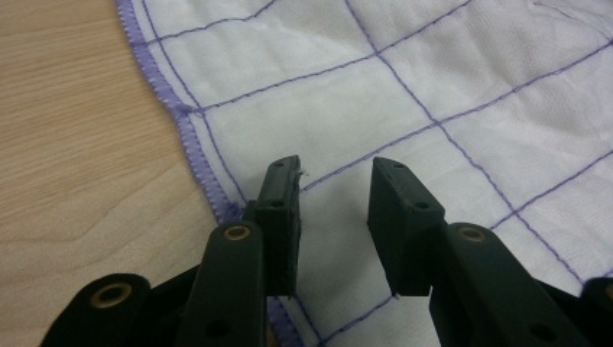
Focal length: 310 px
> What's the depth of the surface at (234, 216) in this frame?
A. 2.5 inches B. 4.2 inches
B
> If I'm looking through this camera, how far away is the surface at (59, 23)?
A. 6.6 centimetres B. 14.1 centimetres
B
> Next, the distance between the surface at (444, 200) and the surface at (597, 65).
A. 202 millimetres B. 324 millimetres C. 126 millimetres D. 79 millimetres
C
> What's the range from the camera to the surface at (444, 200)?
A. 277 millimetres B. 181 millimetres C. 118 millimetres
C
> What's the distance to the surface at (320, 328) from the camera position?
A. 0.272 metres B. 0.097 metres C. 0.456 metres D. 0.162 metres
B
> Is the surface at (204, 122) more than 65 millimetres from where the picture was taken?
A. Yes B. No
A
